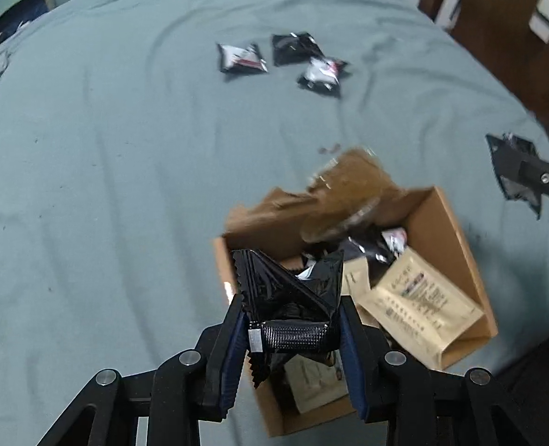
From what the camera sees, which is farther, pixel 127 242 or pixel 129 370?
pixel 127 242

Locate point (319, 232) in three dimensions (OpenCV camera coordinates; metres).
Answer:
(0.032, 0.007, 0.201)

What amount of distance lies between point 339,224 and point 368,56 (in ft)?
1.035

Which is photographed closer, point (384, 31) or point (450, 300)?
point (450, 300)

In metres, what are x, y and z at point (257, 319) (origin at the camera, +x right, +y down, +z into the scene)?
(-0.007, 0.039, 0.114)

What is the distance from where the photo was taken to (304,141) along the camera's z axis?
29.8 centimetres

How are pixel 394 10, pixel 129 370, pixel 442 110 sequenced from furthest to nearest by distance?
pixel 394 10, pixel 442 110, pixel 129 370

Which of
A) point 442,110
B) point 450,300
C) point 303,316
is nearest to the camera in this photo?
point 303,316

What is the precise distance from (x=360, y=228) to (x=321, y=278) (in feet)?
0.317

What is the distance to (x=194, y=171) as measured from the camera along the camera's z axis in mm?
277

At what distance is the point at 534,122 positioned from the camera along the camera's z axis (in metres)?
0.351

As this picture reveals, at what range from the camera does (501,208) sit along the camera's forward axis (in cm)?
27.5

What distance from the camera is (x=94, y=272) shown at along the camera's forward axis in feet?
0.754

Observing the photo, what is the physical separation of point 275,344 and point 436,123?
0.350 metres

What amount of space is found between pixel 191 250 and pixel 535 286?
39.1 cm

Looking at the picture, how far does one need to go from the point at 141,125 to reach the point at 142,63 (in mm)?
138

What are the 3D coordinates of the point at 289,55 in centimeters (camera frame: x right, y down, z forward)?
(1.7, -22.5, 34.1)

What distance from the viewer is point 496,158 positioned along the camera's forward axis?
0.130 metres

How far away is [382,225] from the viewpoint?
232mm

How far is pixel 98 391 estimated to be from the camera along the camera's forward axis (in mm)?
57

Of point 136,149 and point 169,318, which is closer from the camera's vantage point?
point 169,318

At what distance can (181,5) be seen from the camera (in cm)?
43.0

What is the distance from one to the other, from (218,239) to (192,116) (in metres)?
0.192
